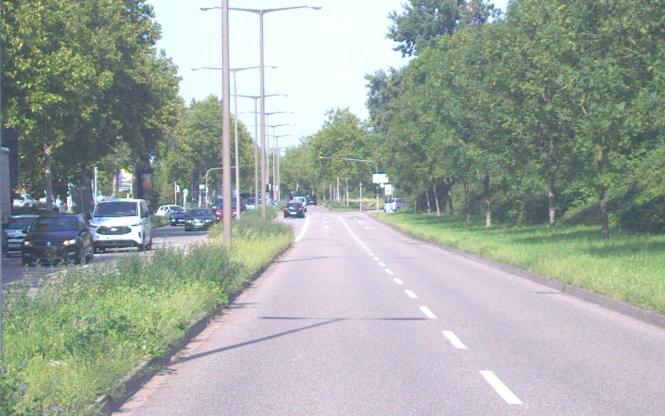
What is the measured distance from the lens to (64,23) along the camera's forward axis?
7383 cm

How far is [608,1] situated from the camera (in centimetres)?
4389

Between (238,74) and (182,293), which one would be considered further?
(238,74)

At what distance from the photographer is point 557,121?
192 ft

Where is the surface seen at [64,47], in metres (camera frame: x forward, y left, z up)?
(72.99, 10.39, 6.19)

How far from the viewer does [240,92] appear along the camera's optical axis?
4709 cm

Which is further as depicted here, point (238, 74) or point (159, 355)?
point (238, 74)

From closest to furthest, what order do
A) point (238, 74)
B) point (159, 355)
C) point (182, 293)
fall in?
1. point (159, 355)
2. point (182, 293)
3. point (238, 74)

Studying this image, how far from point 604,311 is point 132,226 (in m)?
38.9

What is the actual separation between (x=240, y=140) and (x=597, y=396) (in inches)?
1222

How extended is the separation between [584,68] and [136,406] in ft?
115

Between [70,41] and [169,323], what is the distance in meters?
56.5

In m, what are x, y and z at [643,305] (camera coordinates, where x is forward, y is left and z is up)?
(29.02, -4.84, -1.51)

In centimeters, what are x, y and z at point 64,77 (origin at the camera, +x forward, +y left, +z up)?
(7233, 1029, 498)

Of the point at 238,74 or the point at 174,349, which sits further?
the point at 238,74

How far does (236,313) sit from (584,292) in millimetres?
10528

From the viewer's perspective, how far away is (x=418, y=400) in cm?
1586

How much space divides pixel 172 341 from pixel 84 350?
3.67 feet

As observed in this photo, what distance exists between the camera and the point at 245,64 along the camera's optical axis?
4730cm

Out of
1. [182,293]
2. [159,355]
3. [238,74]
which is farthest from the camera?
[238,74]

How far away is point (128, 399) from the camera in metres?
13.7

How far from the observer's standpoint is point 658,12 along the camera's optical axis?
4300 cm

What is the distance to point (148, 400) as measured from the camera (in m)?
15.2
